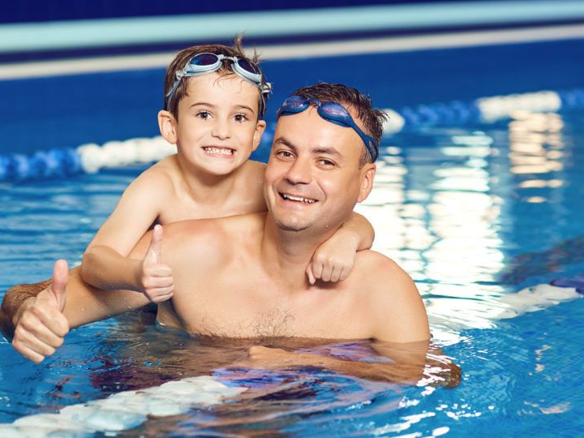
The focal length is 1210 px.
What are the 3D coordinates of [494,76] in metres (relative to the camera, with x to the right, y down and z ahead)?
(1.54, -1.08, 9.14)

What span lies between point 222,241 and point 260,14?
30.2 ft

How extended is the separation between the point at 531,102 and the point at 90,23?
4.51 m

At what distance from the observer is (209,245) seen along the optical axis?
2933 millimetres

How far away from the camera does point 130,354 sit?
2999 mm

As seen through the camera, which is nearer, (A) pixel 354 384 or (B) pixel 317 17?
(A) pixel 354 384

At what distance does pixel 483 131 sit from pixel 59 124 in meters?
2.42

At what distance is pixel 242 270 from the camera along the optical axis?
2.93 m

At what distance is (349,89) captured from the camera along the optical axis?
2761 millimetres

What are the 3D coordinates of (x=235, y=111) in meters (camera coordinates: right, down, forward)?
(-0.15, -0.28, 3.14)

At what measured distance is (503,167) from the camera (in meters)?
5.87

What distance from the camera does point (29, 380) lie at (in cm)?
289

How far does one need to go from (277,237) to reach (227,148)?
1.32 feet

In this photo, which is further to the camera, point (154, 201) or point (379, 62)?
point (379, 62)

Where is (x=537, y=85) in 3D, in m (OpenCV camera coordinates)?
(1.79, -0.97, 8.78)

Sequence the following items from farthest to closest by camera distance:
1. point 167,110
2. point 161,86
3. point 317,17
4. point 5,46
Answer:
point 317,17
point 5,46
point 161,86
point 167,110

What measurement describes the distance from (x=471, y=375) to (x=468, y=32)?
911 cm

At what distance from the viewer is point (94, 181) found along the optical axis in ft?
18.2

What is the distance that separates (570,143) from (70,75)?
3.62 m

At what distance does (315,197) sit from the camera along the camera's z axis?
8.69ft

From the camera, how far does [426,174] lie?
18.5 feet

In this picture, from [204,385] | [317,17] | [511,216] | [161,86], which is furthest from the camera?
[317,17]

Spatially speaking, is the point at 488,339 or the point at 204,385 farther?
the point at 488,339
